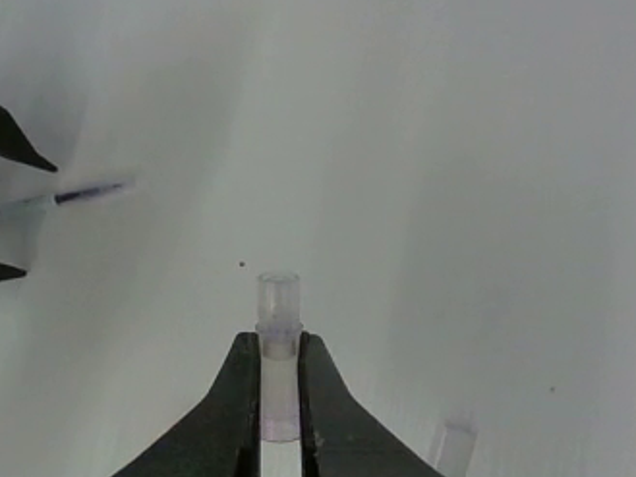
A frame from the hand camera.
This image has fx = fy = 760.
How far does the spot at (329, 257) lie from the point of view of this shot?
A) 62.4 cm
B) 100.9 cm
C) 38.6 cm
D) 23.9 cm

C

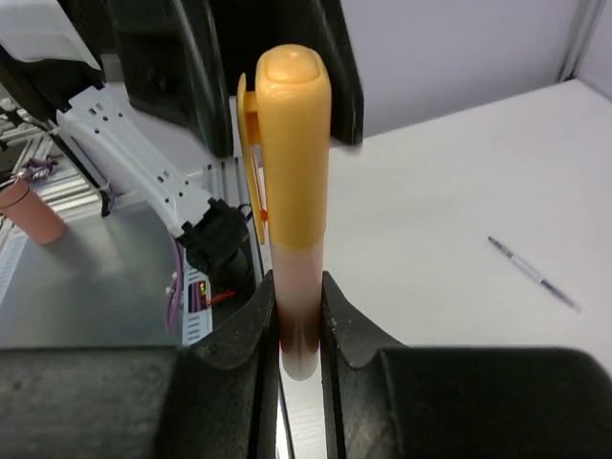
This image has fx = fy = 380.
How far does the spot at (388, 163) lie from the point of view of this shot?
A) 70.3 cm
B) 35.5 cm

A

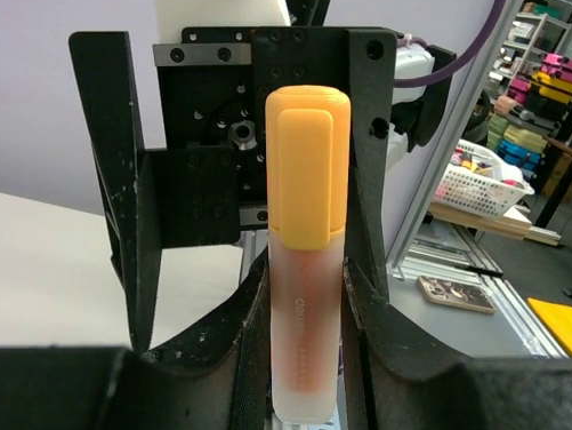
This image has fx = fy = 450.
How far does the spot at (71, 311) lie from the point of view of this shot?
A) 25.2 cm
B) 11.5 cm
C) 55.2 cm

C

